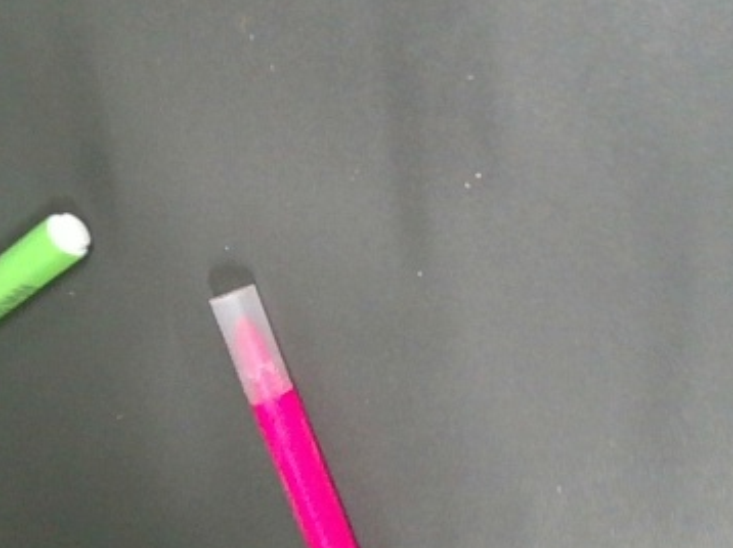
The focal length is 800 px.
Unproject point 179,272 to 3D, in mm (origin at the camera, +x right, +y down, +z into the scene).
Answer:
(-60, 0, 254)

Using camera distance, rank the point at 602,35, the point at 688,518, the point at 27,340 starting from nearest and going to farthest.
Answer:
the point at 602,35 < the point at 688,518 < the point at 27,340

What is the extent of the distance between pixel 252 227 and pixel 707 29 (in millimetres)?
140

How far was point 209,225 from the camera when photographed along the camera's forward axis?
0.249 m

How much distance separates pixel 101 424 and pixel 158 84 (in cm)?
11.5

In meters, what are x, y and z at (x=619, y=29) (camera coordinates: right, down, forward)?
(0.069, -0.067, 0.220)

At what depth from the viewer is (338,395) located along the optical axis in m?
0.252

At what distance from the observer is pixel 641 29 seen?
0.720 ft

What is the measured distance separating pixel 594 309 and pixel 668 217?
3.3cm

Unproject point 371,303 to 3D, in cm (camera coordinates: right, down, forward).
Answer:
(0.2, 0.9, 24.5)

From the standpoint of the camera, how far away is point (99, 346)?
26.2cm

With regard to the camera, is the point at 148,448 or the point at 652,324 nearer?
the point at 652,324

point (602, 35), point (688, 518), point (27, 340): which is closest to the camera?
point (602, 35)

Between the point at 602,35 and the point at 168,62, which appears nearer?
the point at 602,35

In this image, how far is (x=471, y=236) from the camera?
0.777 feet

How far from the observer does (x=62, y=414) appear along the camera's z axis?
269 mm

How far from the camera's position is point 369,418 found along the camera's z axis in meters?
0.252

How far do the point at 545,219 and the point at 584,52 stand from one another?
0.155 ft

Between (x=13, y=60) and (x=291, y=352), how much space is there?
4.96 inches

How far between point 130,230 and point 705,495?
198 millimetres

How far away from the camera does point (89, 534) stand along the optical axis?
27.6 centimetres

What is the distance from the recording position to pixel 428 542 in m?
0.257

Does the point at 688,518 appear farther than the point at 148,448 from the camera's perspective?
No
